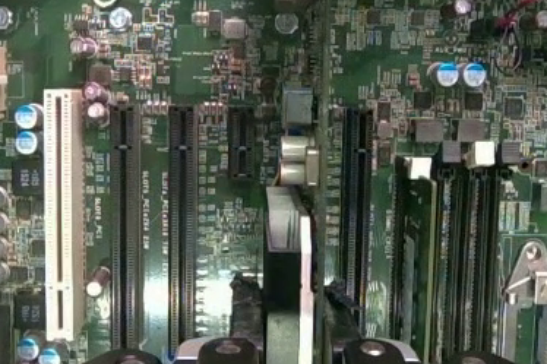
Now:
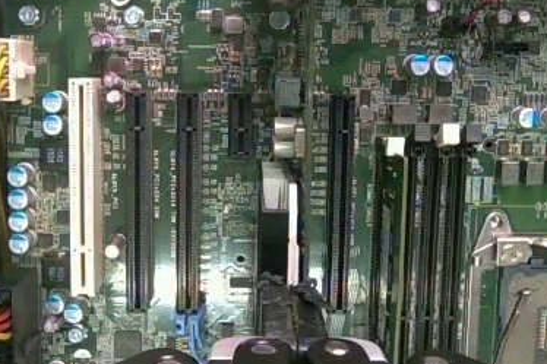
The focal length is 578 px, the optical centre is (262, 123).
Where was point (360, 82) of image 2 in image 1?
[378, 94]
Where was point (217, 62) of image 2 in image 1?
[215, 71]
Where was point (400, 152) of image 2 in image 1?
[425, 175]
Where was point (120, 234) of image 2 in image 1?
[104, 267]
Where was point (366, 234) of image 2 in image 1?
[385, 267]
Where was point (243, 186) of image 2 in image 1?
[245, 212]
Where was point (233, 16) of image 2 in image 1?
[233, 19]
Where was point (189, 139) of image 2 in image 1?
[183, 159]
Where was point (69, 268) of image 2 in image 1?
[45, 307]
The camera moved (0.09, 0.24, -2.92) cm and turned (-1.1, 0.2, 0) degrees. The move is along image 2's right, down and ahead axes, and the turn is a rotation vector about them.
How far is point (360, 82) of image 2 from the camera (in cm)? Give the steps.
In image 1: (378, 94)
Lens distortion: small
With the camera's turn undone = (378, 94) rotated by (1.1, -0.2, 0) degrees = (376, 83)
Disparity in x = 376 - 360 = 16 px
Pixels from centre = 376 - 262 = 114 px
Depth = (focal length * move right - pixels from centre * move ahead) / disparity = (578 * 0.09 - 114 * (-2.92)) / 16 = (52.02 - (-332.88)) / 16 = 384.9 / 16 = 24.1 cm
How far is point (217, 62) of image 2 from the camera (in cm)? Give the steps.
In image 1: (215, 71)
Lens distortion: small
With the camera's turn undone = (215, 71) rotated by (1.1, -0.2, 0) degrees = (213, 60)
Disparity in x = 213 - 217 = -4 px, too small to triangulate
Depth: about 23.3 cm
